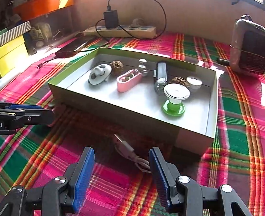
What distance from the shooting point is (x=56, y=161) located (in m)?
0.151

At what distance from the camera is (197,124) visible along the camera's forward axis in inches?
7.30

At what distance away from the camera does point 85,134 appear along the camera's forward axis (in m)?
0.181

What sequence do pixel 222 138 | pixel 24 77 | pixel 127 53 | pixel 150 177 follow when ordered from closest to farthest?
1. pixel 150 177
2. pixel 222 138
3. pixel 127 53
4. pixel 24 77

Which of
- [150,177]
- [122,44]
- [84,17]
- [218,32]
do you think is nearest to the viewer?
[150,177]

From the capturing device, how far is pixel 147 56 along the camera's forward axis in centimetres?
26.5

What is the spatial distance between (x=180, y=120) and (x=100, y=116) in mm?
106

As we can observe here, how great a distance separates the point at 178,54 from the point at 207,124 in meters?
0.215

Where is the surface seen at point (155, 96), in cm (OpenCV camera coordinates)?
(3.5, -1.8, 22.7)

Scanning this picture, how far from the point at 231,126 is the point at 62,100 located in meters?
0.261

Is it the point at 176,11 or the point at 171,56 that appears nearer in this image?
the point at 171,56

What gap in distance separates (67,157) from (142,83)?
0.547ft

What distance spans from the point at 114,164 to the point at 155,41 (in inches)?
14.87

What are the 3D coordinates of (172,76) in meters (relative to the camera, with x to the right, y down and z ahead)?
(0.074, -0.057, 0.263)

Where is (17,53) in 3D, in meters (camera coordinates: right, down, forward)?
(-0.395, -0.197, 0.382)

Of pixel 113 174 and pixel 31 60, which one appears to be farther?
pixel 31 60

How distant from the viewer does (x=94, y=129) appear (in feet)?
0.611

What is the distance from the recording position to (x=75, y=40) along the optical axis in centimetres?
44.9

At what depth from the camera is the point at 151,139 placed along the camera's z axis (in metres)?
0.171

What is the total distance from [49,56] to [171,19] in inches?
17.54

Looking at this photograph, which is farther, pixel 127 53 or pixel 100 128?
pixel 127 53

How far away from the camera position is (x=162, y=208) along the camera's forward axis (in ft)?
0.380

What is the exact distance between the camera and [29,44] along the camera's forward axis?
1.565 ft
